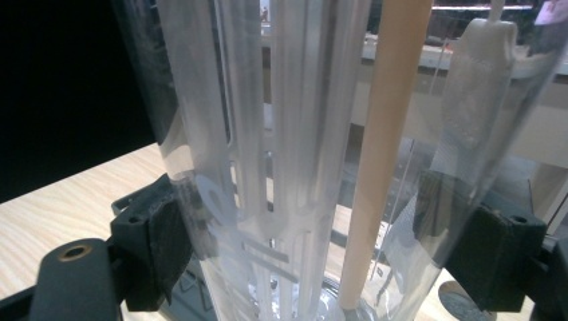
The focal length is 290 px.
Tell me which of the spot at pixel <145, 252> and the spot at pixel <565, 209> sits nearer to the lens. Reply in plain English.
The spot at pixel <145, 252> is closer.
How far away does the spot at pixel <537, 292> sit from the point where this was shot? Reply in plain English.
Estimated at 6.3 centimeters.
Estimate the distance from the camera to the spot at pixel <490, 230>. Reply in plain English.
Depth: 6.8 centimeters.
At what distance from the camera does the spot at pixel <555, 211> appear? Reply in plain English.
Depth: 122.8 centimeters.
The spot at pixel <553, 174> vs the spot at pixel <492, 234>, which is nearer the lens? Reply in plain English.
the spot at pixel <492, 234>
